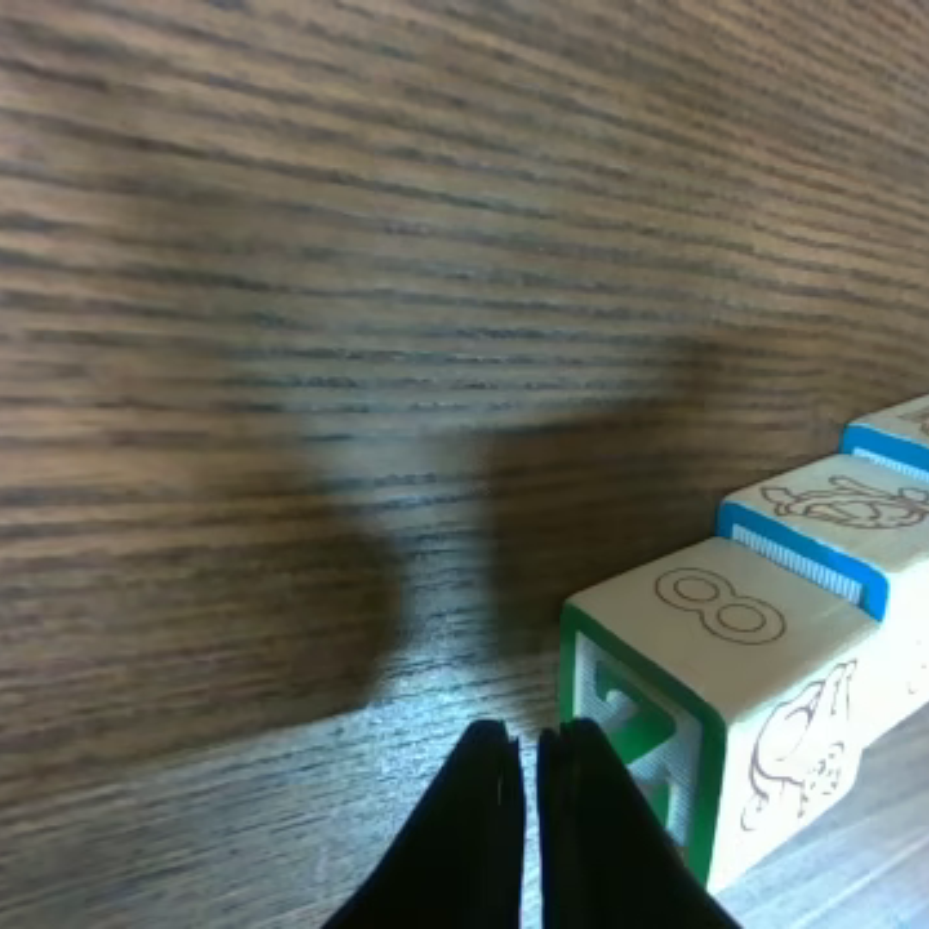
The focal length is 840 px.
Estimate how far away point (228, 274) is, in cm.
7.4
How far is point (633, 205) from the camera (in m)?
0.099
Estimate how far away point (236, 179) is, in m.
0.072
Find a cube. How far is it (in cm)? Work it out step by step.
Position in the image: (713, 649)
Edges: (634, 571), (831, 803)
Apparent span = sqrt((831 - 634)**2 + (803 - 571)**2) = 304 px
Real span ~ 3.9 cm
Distance = focal length * real span / apparent span = 840 * 3.9 / 304 = 10.8 cm
